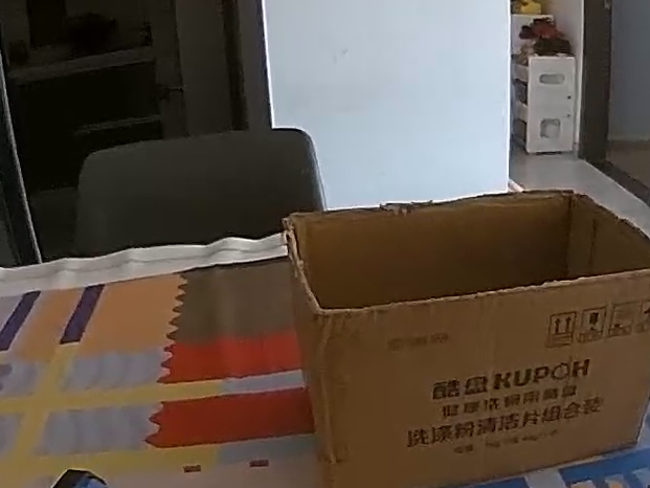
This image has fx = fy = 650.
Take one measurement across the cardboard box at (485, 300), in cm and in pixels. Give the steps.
Physical span ~ 20.6 cm
Opposite edges: (476, 198), (503, 476)
Span in the image = sqrt((503 - 476)**2 + (476 - 198)**2) = 279 px
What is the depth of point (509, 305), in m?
0.35
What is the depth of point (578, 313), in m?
0.37
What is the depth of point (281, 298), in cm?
68.0
